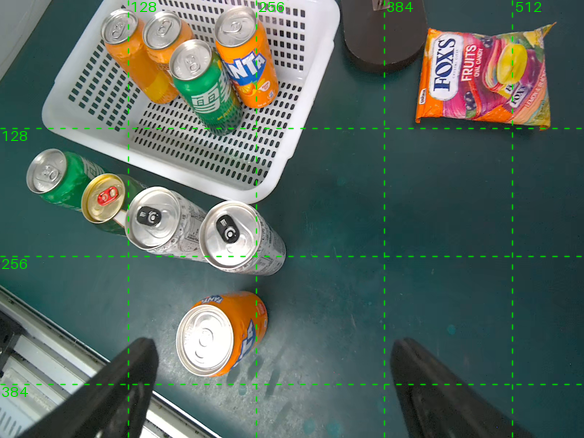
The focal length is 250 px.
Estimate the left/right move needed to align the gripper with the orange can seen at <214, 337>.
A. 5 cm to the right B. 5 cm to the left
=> B
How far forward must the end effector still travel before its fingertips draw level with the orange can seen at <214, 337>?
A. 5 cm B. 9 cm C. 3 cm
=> B
